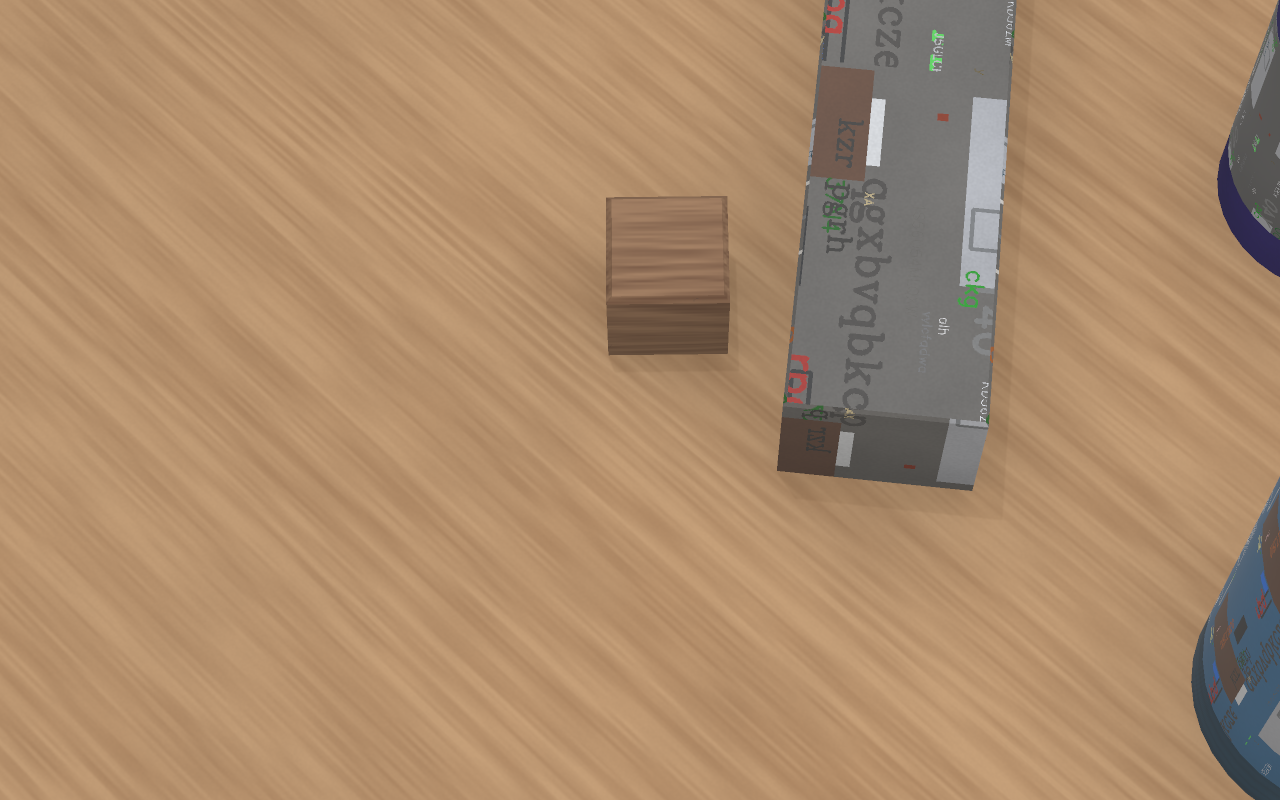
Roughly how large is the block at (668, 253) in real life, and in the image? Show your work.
Physical span ≈ 3.9 cm
Edges: (668, 197), (668, 354)
Span in the image = 354 − 197 = 157 px
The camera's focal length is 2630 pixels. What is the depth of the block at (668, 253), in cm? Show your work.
Depth = focal length × physical span / span in the image = 2630 × 3.9 / 157 = 65.3 cm
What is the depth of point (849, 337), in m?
0.606
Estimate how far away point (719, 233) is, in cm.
62.8
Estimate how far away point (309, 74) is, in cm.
68.3
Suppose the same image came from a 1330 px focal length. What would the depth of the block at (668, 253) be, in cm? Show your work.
Depth = focal length × physical span / span in the image = 1330 × 3.9 / 157 = 33.0 cm
